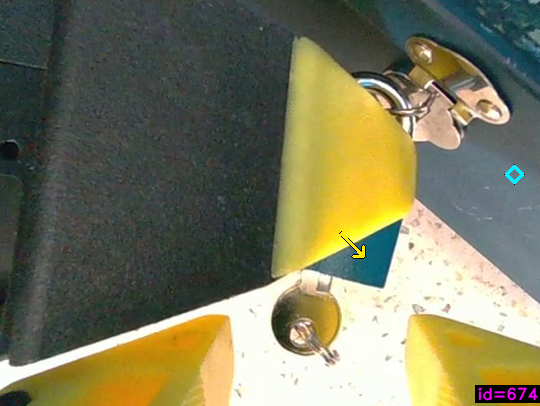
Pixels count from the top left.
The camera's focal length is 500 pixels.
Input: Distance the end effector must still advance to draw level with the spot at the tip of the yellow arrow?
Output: Ignoring sideways offset, the spot at the tip of the yellow arrow is ahead of the fingertips along the gripper's axis by 1.0 cm.
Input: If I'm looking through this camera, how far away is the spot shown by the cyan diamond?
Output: The spot shown by the cyan diamond is at a depth of 11.2 cm.
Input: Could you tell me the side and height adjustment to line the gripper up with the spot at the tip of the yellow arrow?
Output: Depth aside, aligning with the spot at the tip of the yellow arrow needs a move of 0.9 cm to the right and 1.2 cm up.
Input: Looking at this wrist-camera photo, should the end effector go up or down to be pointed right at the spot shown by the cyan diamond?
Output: To aim directly at the spot shown by the cyan diamond, the end effector must shift, in its own camera frame, up.
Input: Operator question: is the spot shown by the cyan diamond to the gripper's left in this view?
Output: No.
